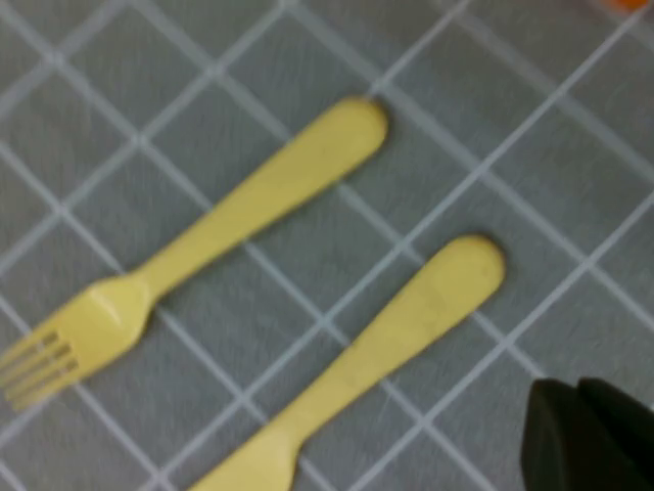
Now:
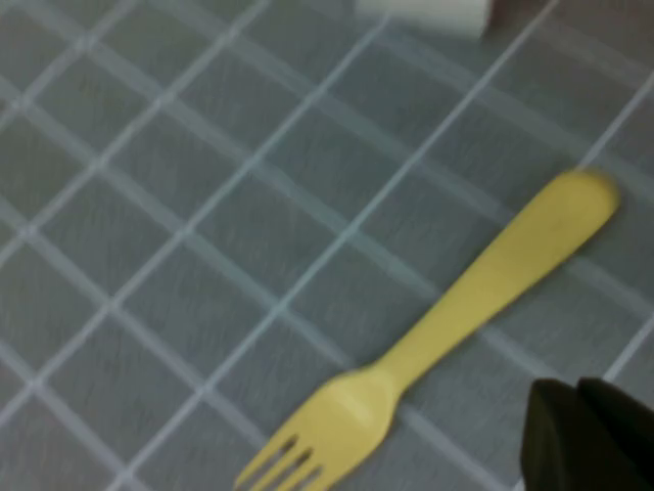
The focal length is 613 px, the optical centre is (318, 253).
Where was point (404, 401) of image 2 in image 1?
[161, 307]
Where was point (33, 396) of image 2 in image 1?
out of view
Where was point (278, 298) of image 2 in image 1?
[60, 200]
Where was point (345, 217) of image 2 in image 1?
[137, 125]
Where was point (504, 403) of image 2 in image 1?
[254, 315]
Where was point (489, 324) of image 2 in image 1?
[250, 242]
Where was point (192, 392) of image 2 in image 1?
out of view
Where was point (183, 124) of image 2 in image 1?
out of view
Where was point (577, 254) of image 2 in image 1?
[347, 182]
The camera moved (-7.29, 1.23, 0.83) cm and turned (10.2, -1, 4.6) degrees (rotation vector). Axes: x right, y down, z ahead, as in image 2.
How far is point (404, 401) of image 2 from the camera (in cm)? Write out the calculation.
Same point in image 1: (161, 307)
Lens distortion: small
With the camera's turn undone = (161, 307) rotated by (-10.2, 1, -4.6) degrees = (177, 432)
Disparity in x = 177 - 404 = -227 px
Pixels from centre = 177 - 318 = -141 px
Depth = (focal length · move right - pixels from centre · move ahead) / disparity = (613 · (-7.29) - (-141) · 0.83) / (-227) = (-4468.77 - (-117.03)) / (-227) = -4351.74 / (-227) = 19.2 cm
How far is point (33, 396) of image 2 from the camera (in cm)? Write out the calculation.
Same point in image 1: out of view, so can't triangulate
Estimated depth ≈ 21.1 cm
